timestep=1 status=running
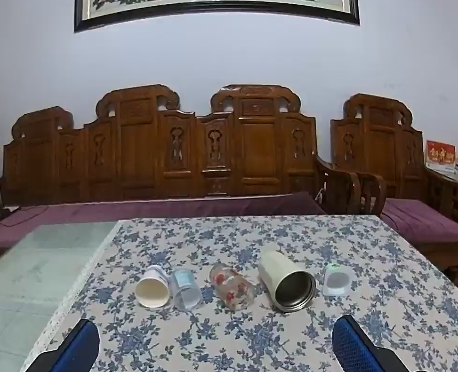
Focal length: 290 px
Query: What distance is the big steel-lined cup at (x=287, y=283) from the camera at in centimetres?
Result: ~53.8 cm
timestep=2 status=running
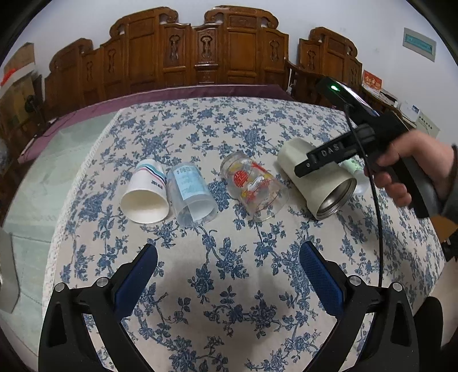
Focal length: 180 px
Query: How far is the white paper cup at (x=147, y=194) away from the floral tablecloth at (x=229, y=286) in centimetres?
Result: ~15.9 cm
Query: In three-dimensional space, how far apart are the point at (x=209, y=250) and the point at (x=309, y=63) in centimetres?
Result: ~151.6 cm
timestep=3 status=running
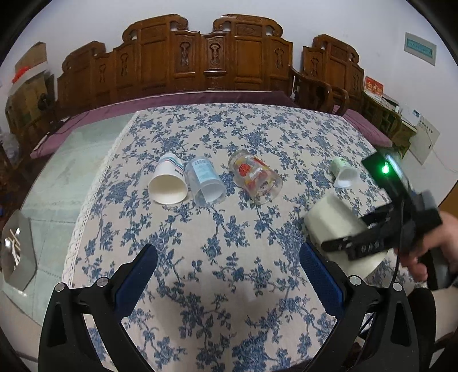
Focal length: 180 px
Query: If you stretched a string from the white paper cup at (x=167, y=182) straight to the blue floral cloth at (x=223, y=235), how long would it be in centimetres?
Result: ~13.0 cm
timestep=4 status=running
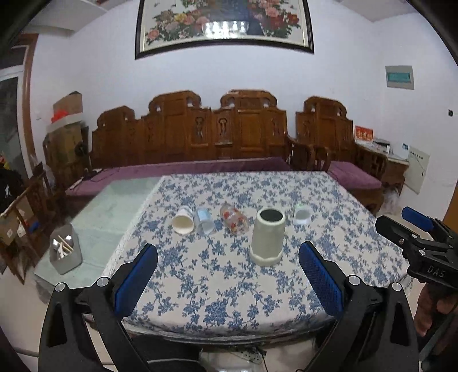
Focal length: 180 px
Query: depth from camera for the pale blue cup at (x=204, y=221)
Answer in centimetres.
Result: ~52.9 cm
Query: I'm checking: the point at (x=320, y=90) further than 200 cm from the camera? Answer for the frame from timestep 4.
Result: No
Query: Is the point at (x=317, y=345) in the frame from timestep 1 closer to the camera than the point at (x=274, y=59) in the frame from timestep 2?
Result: Yes
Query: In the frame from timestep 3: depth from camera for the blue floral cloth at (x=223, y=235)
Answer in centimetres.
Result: ~28.3 cm
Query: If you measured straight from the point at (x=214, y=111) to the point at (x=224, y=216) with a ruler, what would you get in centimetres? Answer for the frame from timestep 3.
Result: ~44.2 cm
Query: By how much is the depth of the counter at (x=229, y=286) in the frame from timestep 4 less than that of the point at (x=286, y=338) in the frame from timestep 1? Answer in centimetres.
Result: 8.0 cm
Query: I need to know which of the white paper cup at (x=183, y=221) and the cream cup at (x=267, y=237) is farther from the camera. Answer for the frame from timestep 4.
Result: The white paper cup
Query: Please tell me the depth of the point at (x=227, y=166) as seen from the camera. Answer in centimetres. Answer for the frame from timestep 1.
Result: ~168.0 cm
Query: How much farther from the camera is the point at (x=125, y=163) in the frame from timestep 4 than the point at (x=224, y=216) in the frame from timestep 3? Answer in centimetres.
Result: 130.8 cm
